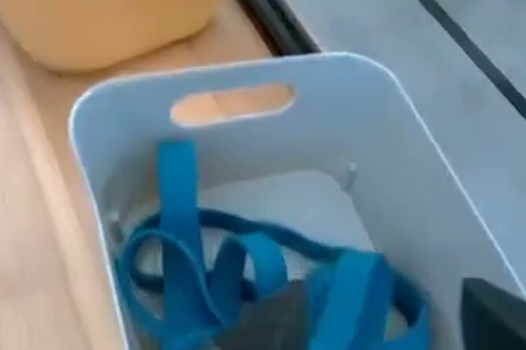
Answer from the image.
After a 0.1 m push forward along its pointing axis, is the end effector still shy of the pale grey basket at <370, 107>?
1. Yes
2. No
1.
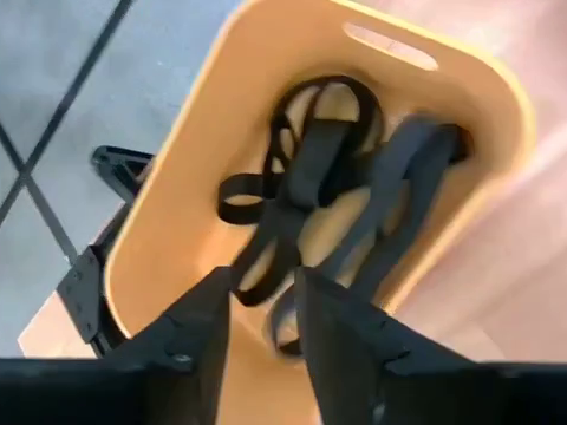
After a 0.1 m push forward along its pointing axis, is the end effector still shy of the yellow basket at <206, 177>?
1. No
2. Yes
2.
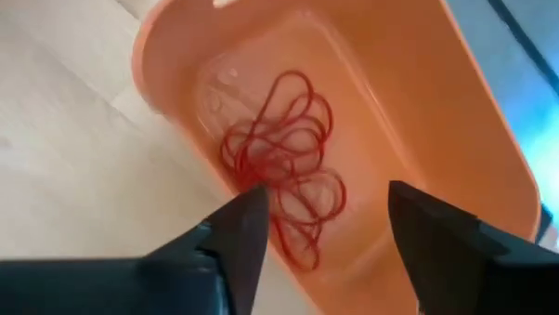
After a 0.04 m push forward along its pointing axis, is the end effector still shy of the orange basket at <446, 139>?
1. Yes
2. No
1.
